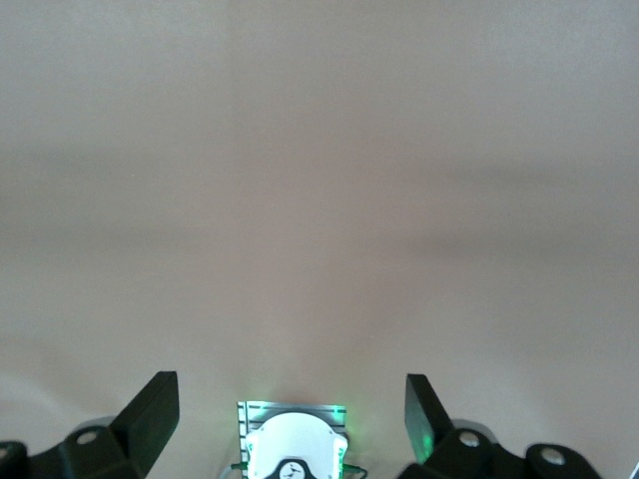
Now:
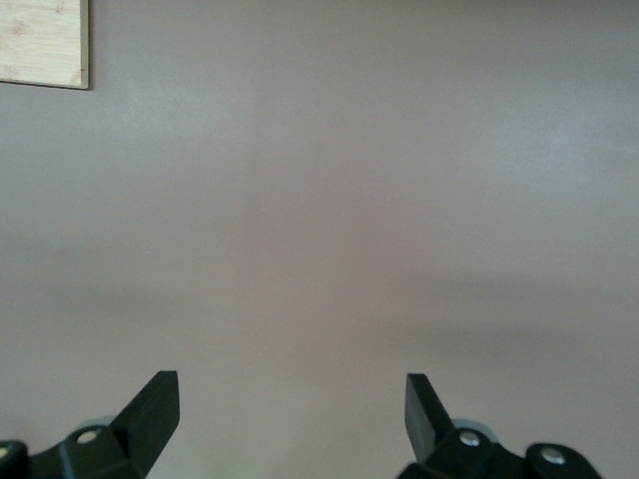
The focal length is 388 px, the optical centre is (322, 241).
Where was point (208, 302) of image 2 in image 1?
[204, 223]
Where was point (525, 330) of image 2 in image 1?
[538, 232]
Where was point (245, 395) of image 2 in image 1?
[253, 311]
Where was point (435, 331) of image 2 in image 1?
[444, 238]
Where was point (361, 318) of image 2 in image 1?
[366, 230]
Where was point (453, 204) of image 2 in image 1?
[465, 97]
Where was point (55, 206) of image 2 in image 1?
[22, 130]
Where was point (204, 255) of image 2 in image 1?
[193, 174]
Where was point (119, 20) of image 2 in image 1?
out of view
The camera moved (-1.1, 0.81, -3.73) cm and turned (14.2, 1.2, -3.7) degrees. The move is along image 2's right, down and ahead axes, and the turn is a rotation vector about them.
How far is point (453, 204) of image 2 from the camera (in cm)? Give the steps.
In image 1: (465, 97)
Lens distortion: small
Corrected for the turn = (465, 97) rotated by (-14.2, -1.2, 3.7) degrees = (454, 208)
Parallax in y = 208 − 204 = 4 px, too small to triangulate
Estimated depth ≈ 54.2 cm
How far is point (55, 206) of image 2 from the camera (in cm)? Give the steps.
In image 1: (22, 130)
Lens distortion: small
Corrected for the turn = (22, 130) rotated by (-14.2, -1.2, 3.7) degrees = (27, 209)
Parallax in x = 27 − 55 = -28 px
Pixels from centre = 27 − 322 = -295 px
Depth = (focal length × move right − pixels from centre × move ahead) / parallax = (388 × (-1.1) − (-295) × (-3.73)) / (-28) = (-426.8 − 1100.35) / (-28) = -1527.15 / (-28) = 54.5 cm
